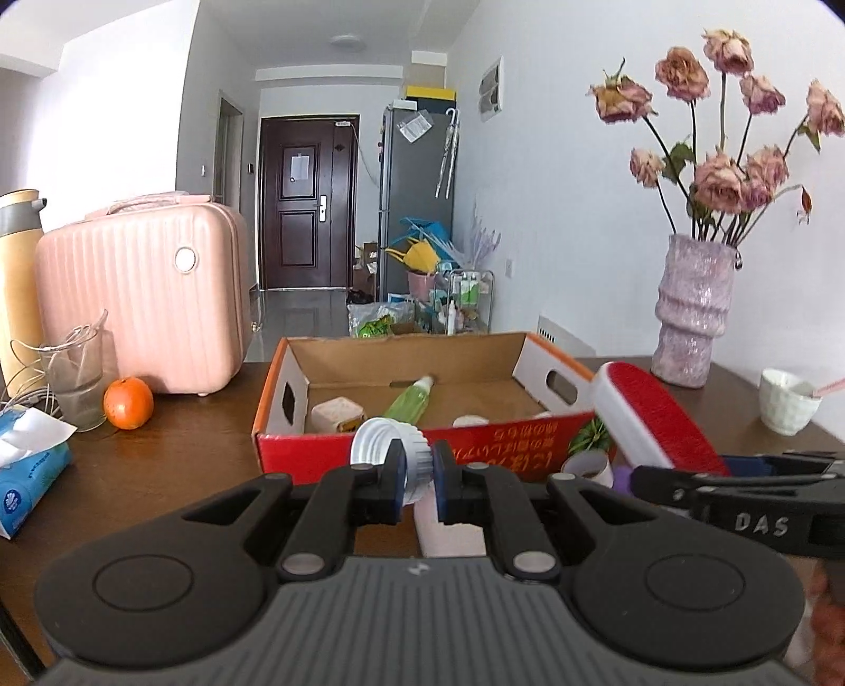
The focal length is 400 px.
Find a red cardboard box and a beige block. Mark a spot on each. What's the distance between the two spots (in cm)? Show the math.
Red cardboard box: pixel (308, 457), depth ≈ 27.3 cm
Beige block: pixel (337, 413), depth ≈ 37.7 cm
Difference across the image ≈ 1.7 cm
Depth difference = 37.7 − 27.3 = 10.4 cm
Total distance = √(difference across the image² + depth difference²) = √(1.7² + 10.4²) = 10.5 cm
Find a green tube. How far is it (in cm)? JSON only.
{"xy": [409, 402], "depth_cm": 41.7}
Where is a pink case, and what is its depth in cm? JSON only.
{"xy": [148, 296], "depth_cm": 37.8}
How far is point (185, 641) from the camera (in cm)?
3.5
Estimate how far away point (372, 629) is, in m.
0.04
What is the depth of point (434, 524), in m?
0.24
